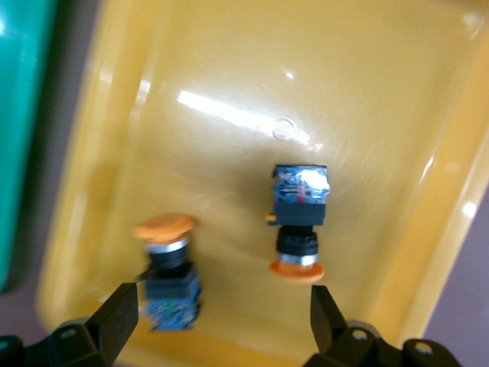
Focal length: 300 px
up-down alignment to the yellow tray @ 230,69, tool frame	13.5 centimetres up.
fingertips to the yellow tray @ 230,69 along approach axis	6.1 centimetres.
